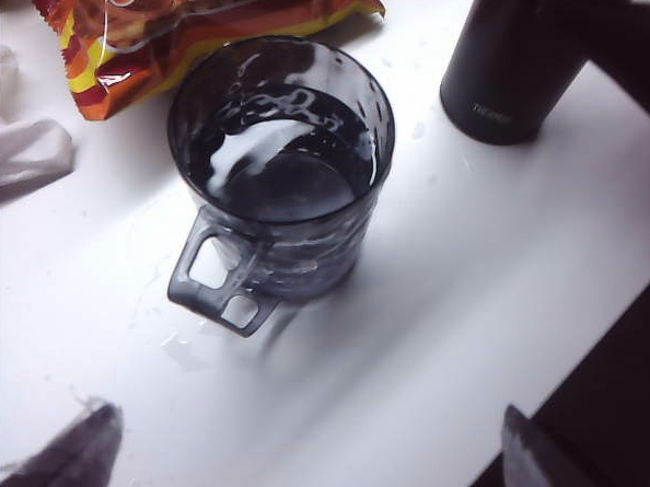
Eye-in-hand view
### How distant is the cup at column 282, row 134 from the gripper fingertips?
137mm

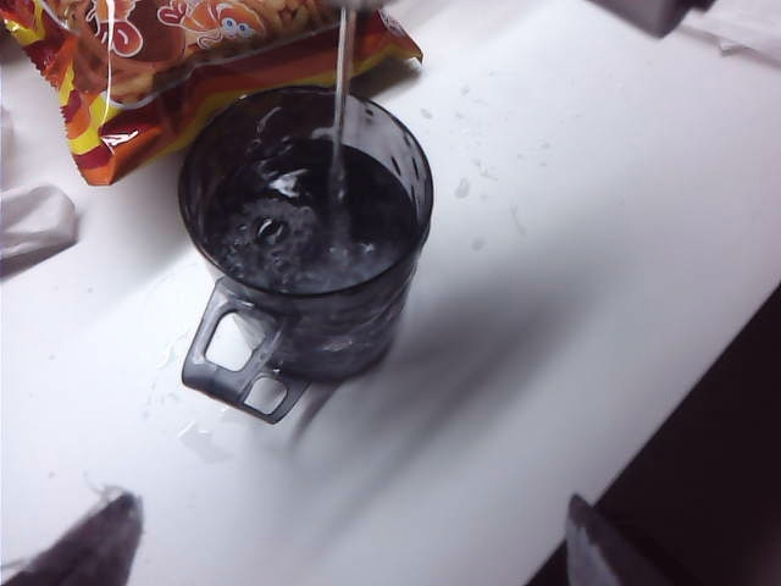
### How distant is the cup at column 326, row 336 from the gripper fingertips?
91mm

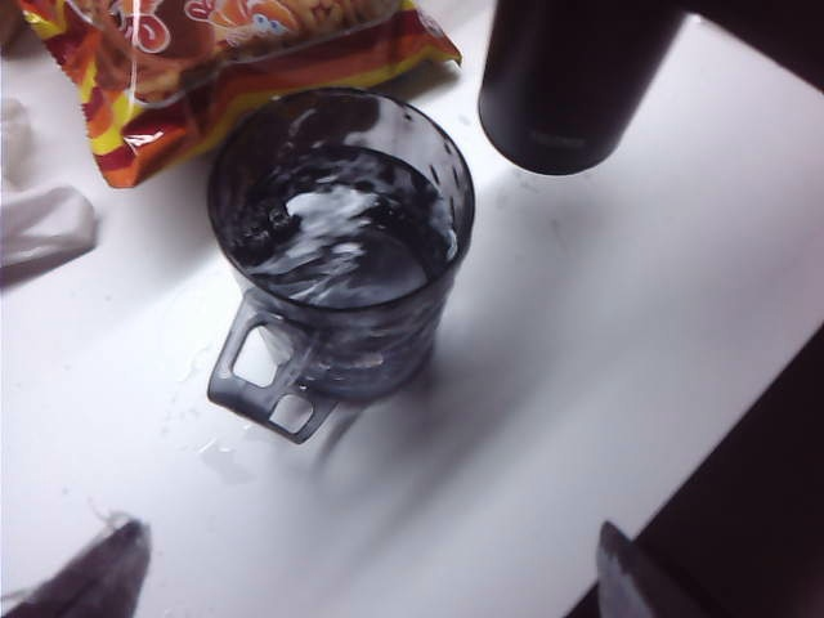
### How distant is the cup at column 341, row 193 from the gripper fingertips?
135mm

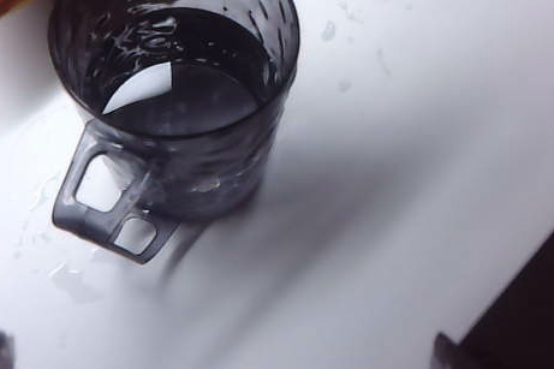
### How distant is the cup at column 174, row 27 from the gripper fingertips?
149mm

